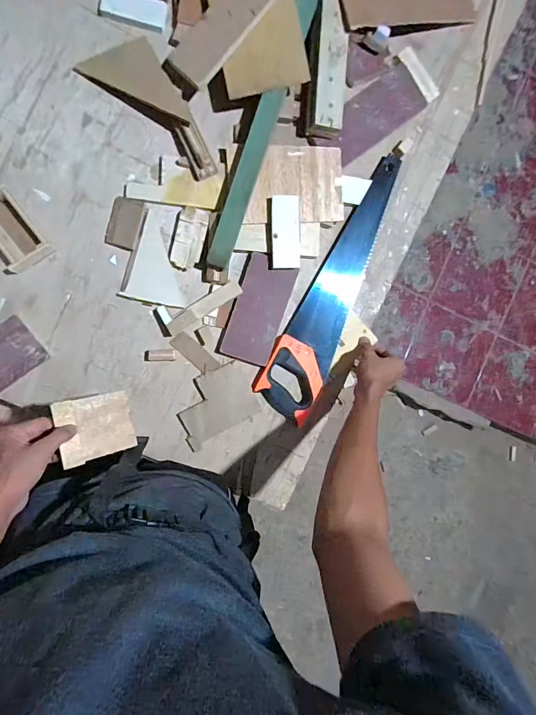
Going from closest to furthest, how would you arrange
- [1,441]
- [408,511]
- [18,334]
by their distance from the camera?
[1,441] → [18,334] → [408,511]

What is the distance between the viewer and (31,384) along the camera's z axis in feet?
2.147

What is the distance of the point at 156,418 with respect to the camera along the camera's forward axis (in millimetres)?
695

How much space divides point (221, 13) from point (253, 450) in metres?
0.741

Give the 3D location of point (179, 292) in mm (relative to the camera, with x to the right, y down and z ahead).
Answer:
(-158, -116, 678)

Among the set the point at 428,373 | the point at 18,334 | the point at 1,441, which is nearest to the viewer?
the point at 1,441

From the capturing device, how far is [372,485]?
0.469 meters

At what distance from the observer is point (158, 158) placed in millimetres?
659

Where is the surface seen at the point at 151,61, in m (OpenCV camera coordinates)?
(-0.196, -0.499, 0.637)

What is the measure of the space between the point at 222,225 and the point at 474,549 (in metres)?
1.721

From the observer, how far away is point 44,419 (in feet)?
1.696

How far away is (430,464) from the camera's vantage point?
5.180 feet

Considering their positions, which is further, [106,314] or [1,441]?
[106,314]

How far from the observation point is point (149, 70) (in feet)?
2.090

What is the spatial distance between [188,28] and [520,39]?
154.6 centimetres

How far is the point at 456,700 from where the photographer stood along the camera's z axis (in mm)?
227

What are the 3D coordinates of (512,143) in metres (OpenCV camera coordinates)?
(0.910, -0.799, 1.408)

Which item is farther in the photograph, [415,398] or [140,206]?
[415,398]

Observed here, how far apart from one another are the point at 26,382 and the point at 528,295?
1.646 metres

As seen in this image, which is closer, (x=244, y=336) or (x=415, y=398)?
(x=244, y=336)

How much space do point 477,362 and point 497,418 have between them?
26.2 centimetres

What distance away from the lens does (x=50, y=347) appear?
0.655m

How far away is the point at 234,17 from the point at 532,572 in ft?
7.165
